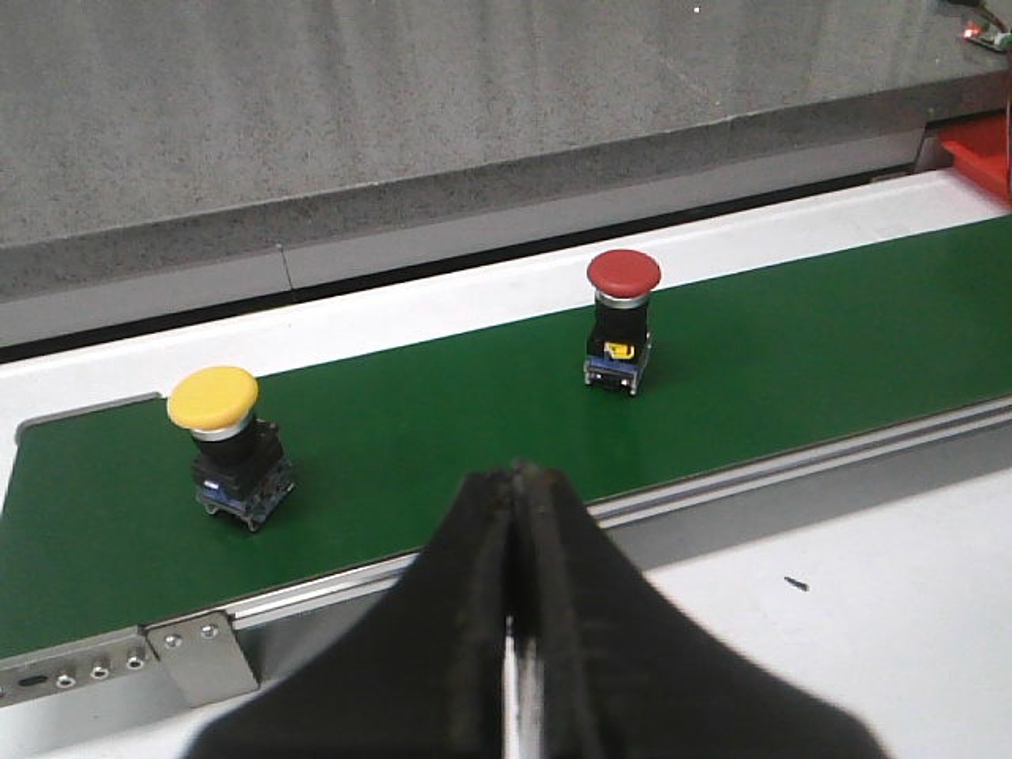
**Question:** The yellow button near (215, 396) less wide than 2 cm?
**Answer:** no

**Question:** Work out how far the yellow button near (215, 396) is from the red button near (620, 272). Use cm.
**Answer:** 20.2 cm

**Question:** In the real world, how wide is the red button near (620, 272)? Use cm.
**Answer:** 3.6 cm

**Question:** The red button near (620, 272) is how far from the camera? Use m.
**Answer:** 0.396 m

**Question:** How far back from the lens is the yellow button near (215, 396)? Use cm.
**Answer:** 33.9 cm

